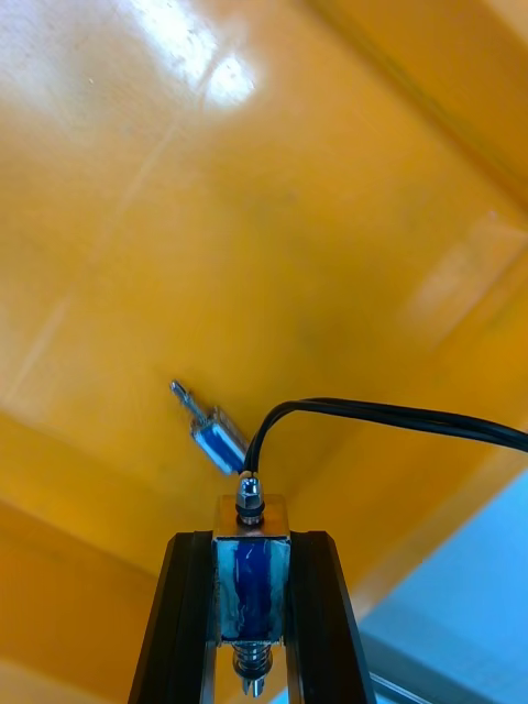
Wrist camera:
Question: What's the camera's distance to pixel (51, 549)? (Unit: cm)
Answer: 22.6 cm

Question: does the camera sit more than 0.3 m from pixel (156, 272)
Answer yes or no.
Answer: no

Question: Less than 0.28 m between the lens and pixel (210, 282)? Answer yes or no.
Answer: yes

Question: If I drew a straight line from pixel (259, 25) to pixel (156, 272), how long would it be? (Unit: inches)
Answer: 4.0 in

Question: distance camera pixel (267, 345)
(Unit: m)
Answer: 0.203 m

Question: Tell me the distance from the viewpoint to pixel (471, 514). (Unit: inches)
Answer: 6.3 in

